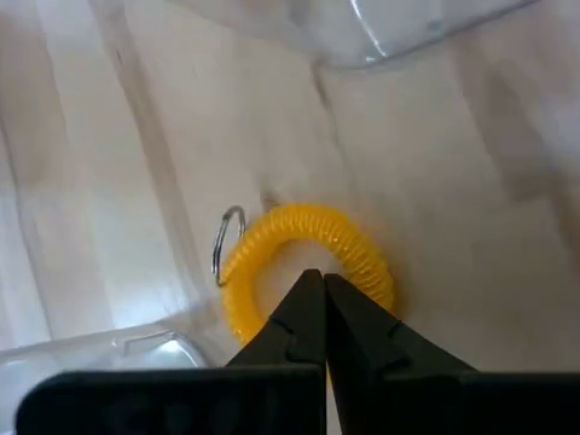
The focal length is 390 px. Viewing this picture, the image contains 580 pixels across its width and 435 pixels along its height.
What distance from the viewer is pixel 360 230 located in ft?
0.358

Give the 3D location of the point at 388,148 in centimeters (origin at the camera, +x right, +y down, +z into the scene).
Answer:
(2.6, -1.9, 10.5)

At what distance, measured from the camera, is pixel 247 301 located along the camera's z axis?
0.124 metres

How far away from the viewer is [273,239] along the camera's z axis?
0.385ft

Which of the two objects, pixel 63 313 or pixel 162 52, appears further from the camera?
pixel 63 313

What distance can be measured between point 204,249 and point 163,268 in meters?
0.022

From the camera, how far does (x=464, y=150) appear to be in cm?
9.5

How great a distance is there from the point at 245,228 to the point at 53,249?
0.378 feet

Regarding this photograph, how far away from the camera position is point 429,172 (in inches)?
3.92

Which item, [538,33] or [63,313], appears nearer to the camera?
[538,33]

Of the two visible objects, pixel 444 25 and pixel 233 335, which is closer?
pixel 444 25

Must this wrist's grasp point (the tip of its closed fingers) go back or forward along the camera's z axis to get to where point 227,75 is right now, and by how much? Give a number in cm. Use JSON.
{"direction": "forward", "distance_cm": 2.4}

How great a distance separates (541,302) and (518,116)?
0.141 ft

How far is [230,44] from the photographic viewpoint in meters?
0.132

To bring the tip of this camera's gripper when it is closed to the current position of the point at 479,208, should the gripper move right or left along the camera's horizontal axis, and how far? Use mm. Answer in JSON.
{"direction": "right", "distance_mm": 35}

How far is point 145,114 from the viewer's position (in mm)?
154

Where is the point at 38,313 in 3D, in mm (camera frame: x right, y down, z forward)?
(-127, 48, 195)

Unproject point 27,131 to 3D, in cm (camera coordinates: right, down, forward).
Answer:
(-13.4, -4.4, 19.8)

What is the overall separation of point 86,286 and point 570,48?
7.47 inches

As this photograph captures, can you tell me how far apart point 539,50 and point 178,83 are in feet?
0.373

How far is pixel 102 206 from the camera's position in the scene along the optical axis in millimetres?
168

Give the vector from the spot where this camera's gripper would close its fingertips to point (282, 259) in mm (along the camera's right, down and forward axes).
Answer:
(-13, -7, 14)

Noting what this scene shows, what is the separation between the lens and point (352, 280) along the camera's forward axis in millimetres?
105

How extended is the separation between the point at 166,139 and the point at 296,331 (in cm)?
10.4

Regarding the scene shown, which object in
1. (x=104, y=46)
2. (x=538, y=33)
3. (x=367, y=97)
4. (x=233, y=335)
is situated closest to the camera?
(x=538, y=33)

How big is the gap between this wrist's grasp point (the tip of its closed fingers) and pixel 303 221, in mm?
20

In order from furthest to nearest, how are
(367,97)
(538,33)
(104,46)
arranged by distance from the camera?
(104,46) > (367,97) > (538,33)
